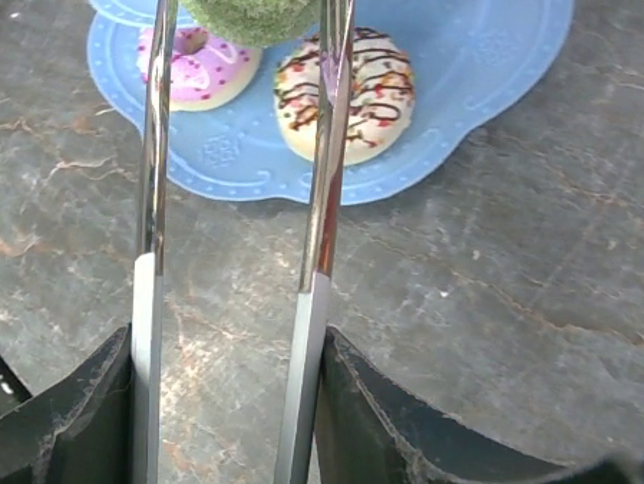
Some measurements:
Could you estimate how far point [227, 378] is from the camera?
316 mm
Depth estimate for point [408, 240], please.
315 mm
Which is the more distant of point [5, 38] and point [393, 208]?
Point [5, 38]
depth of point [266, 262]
326 mm
